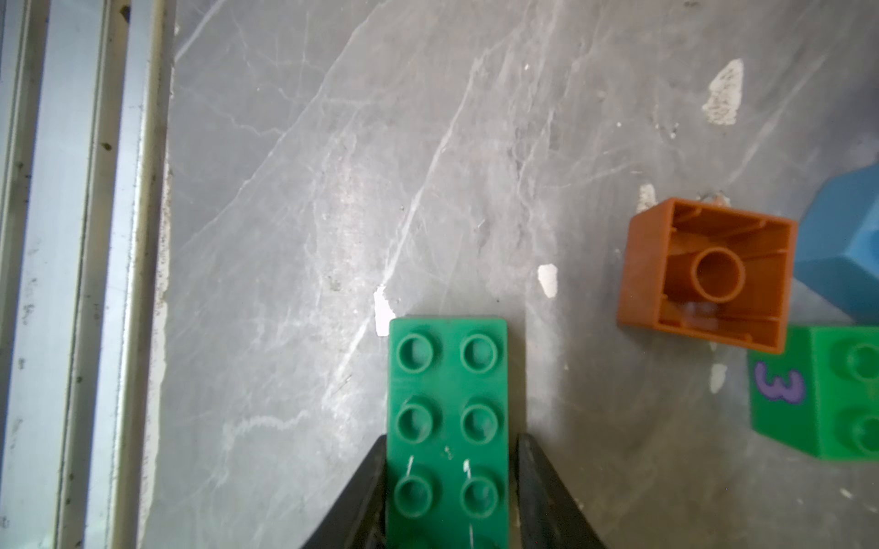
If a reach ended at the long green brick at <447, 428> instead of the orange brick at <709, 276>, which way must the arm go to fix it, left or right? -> Right.
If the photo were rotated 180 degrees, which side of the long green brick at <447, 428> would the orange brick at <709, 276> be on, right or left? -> Left.
